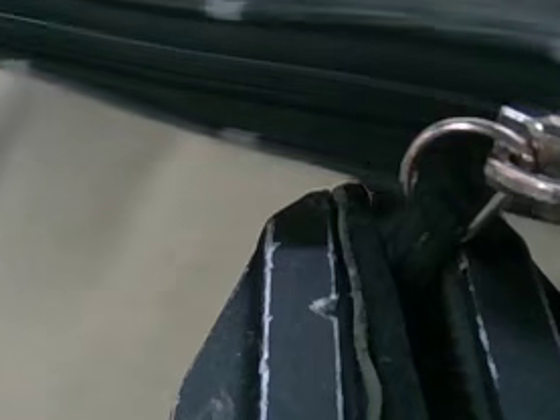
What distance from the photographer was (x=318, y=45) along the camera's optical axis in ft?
0.26

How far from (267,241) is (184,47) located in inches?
1.00

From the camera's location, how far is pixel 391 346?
67mm

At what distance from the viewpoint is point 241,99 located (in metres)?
0.09

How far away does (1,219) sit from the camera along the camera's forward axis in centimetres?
20.2

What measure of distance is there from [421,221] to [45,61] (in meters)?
0.06

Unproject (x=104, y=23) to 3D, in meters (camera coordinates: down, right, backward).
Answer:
(-0.023, -0.022, -0.096)

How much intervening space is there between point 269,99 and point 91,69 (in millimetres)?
28

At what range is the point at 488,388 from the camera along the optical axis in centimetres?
6.3

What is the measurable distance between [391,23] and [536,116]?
0.02 m

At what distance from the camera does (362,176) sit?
0.08m

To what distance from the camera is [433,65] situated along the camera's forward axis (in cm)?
7.3

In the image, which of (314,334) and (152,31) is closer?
(314,334)

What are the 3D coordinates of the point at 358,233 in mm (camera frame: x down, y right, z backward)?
(2, 8, -81)

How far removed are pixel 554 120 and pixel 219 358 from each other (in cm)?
3.5

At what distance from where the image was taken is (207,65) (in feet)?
0.29

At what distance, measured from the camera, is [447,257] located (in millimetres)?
75

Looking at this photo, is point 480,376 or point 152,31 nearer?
point 480,376

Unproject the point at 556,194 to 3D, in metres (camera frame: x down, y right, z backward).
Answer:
(-0.001, 0.023, -0.067)
